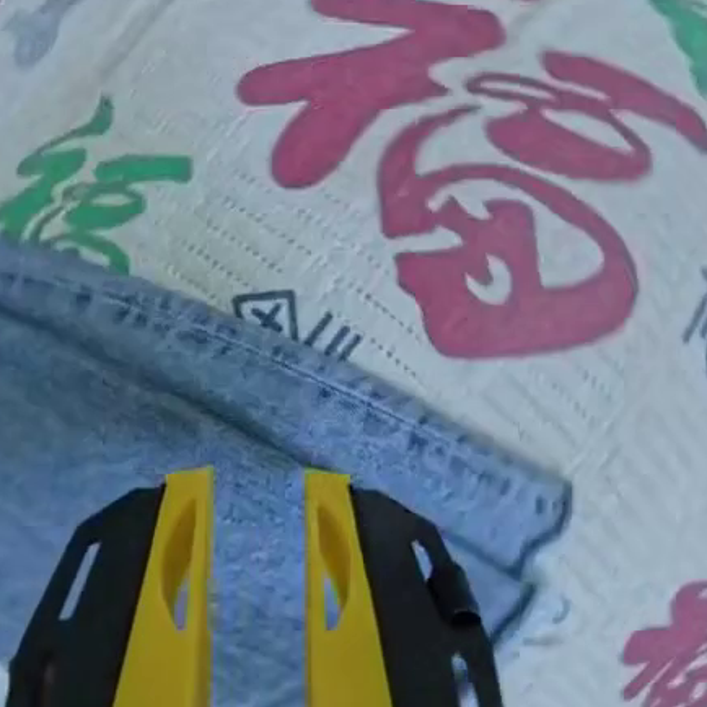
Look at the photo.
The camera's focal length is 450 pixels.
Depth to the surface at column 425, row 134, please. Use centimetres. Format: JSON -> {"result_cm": 20.3}
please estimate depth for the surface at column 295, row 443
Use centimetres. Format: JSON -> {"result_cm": 19.0}
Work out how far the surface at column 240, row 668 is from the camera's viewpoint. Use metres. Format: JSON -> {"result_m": 0.182}
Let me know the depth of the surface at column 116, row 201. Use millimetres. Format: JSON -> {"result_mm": 197}
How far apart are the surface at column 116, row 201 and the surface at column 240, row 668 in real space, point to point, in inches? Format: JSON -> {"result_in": 9.4}
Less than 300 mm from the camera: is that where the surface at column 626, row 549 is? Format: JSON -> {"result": true}
